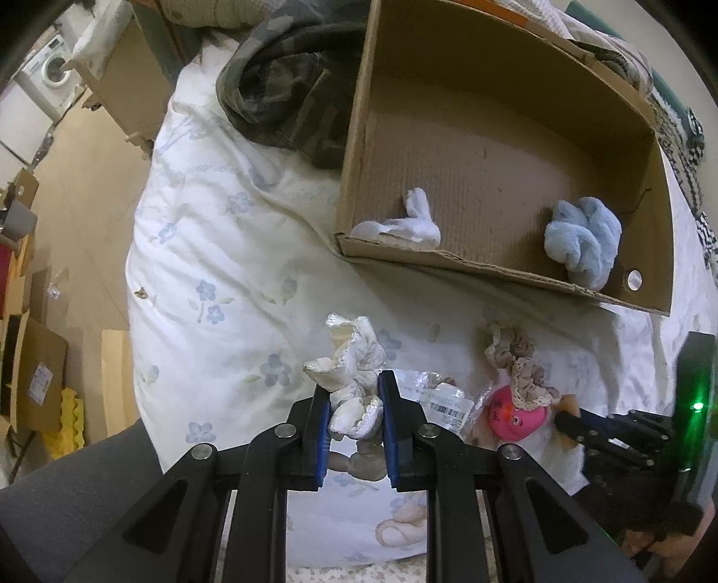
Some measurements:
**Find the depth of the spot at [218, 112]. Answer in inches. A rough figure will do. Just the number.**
8

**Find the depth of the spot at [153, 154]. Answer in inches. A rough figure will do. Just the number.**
8

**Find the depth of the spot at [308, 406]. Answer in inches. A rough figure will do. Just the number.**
4

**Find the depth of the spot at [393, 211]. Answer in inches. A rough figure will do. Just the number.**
8

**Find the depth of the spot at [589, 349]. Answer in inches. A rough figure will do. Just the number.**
8

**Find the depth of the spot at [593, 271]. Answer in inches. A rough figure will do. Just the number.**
6

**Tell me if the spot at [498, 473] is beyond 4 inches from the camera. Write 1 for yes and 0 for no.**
0

